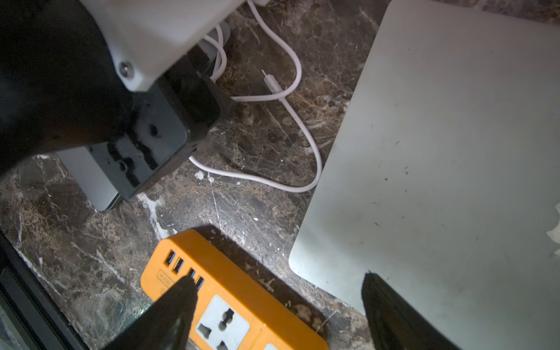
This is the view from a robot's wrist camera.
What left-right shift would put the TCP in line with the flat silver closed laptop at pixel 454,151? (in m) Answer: With respect to the gripper tips, the lateral displacement of the flat silver closed laptop at pixel 454,151 is 0.118m to the right.
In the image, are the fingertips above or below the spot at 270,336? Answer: The fingertips appear above the spot at 270,336 in the image.
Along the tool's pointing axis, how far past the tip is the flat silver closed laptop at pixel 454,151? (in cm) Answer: In the pointing direction, the distance still to close between the jaws and the flat silver closed laptop at pixel 454,151 is 6.3cm.
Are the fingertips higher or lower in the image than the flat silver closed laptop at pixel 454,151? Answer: In the image, the fingertips appear lower than the flat silver closed laptop at pixel 454,151.
